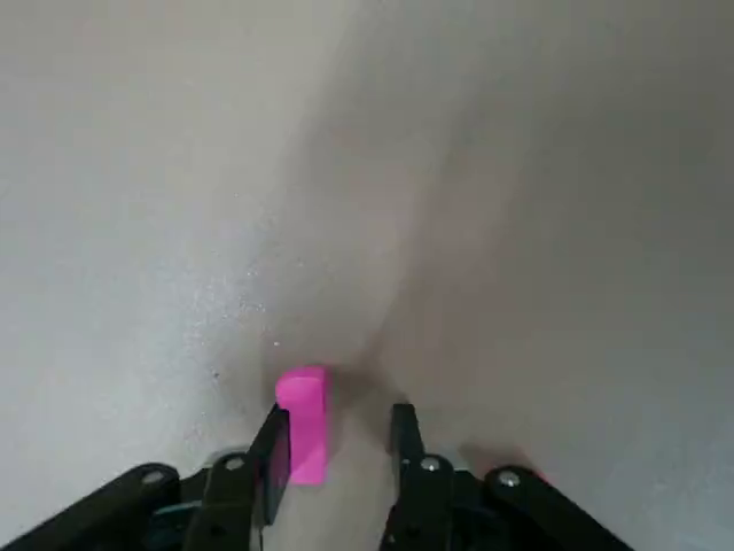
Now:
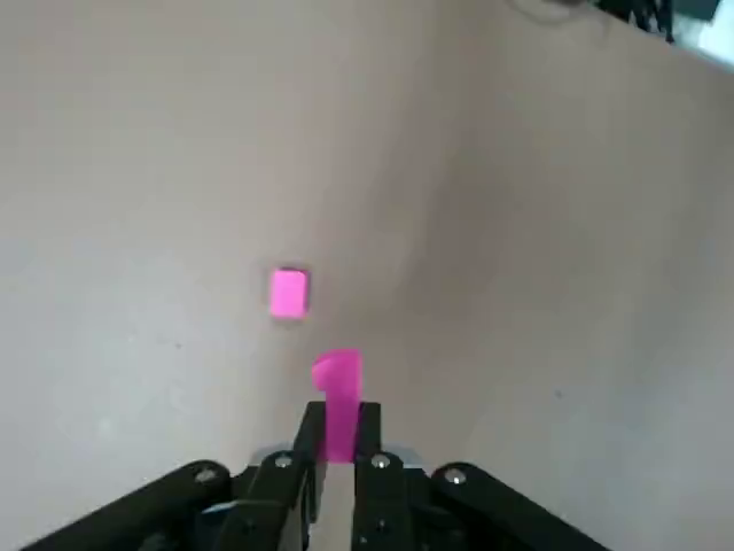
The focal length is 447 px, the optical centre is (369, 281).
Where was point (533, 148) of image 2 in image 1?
out of view
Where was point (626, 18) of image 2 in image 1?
out of view
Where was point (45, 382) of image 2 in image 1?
out of view
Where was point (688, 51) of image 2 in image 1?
out of view
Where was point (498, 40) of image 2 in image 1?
out of view
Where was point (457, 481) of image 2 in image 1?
on the gripper
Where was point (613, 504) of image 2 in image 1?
out of view
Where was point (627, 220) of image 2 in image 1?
out of view
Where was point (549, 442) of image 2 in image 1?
out of view
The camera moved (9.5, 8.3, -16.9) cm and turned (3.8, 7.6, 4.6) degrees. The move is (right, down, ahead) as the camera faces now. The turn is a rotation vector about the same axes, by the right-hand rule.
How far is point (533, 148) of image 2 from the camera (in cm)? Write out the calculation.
Match in image 1: out of view, so can't triangulate
Depth by eye ≈ 34.3 cm
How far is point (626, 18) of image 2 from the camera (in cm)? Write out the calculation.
Match in image 1: out of view, so can't triangulate
Depth by eye ≈ 34.6 cm
